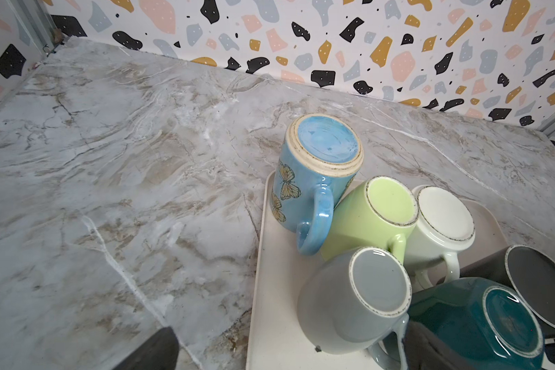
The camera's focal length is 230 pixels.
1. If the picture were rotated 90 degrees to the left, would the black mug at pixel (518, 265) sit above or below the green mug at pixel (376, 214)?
above
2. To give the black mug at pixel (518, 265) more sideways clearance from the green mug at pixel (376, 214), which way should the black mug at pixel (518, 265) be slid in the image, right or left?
right
